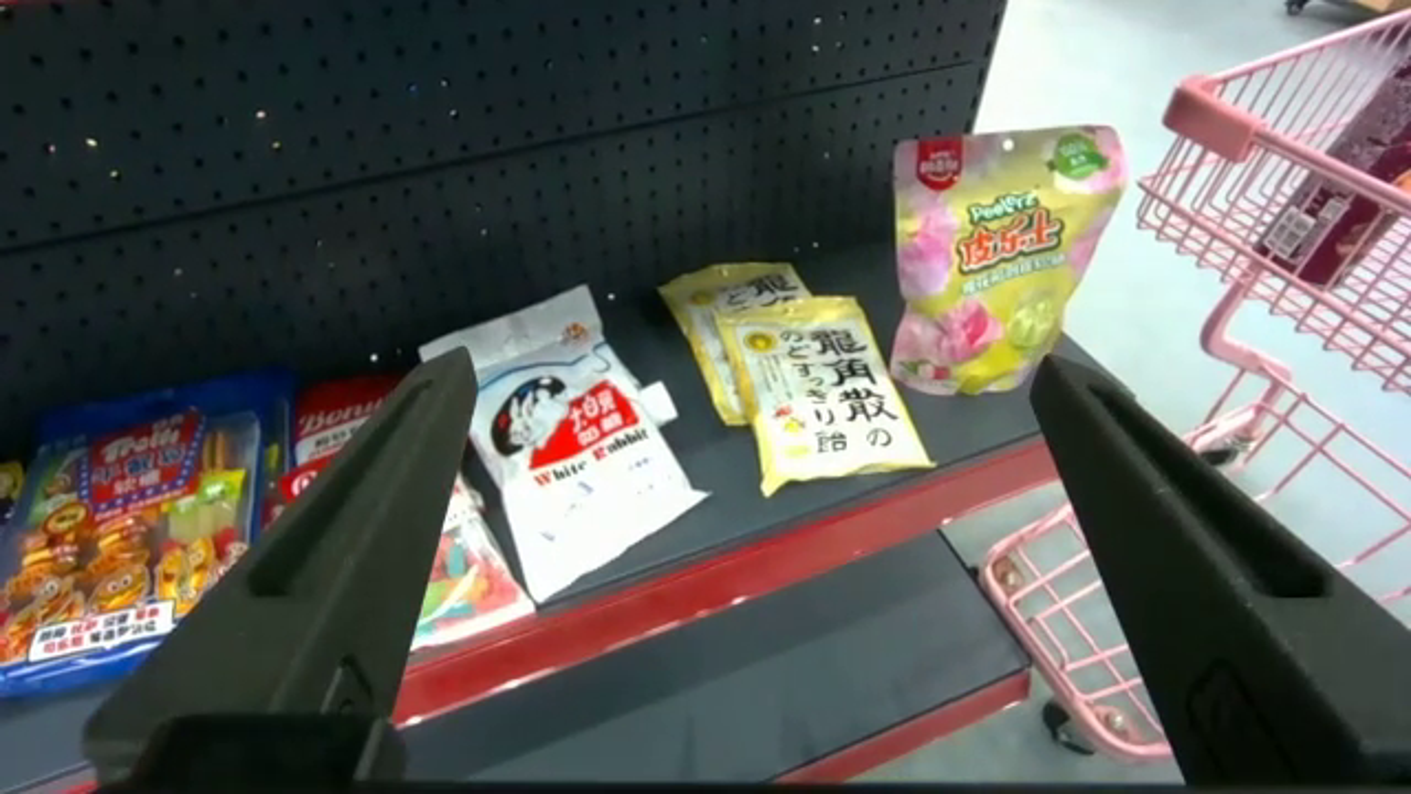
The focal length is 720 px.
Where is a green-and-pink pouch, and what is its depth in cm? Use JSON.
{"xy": [1002, 252], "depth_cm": 52.8}
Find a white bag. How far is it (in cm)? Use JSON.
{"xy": [563, 431], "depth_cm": 51.5}
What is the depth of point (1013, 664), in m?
0.85
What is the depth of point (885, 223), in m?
0.74
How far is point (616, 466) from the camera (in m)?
0.51
